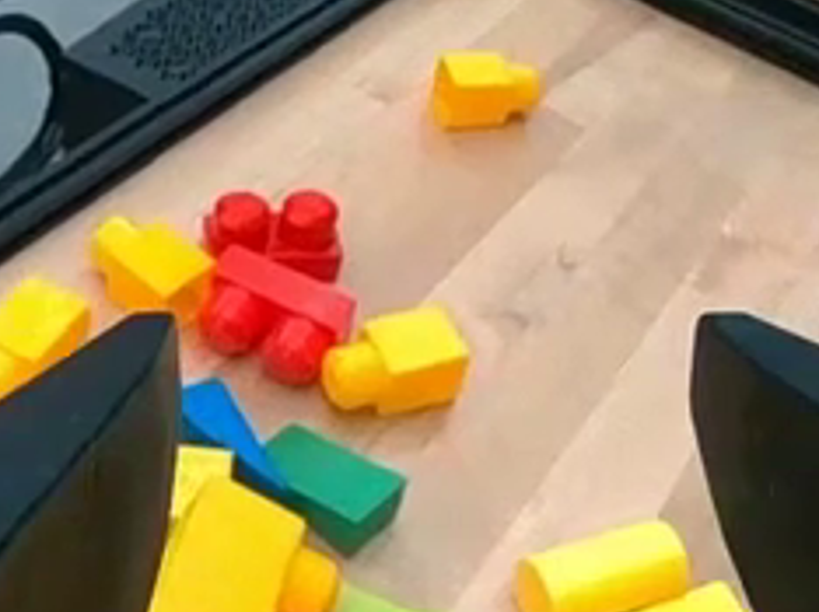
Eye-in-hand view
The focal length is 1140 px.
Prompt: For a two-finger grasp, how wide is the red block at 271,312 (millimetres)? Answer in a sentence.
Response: To grasp the red block at 271,312, the gripper must open about 41 mm.

